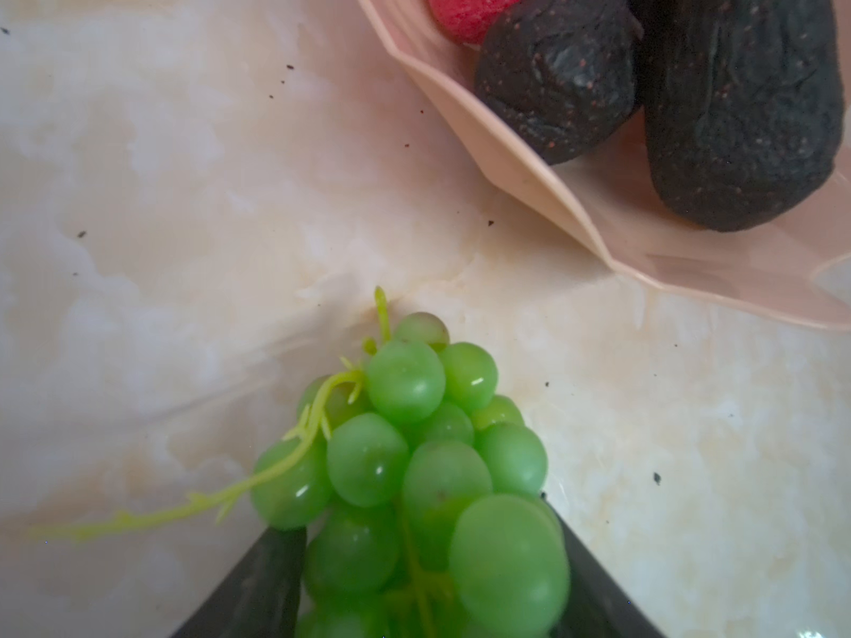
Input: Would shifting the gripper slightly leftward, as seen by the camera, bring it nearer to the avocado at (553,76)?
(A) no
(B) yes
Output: A
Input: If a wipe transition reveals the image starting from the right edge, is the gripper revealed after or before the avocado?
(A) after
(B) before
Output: A
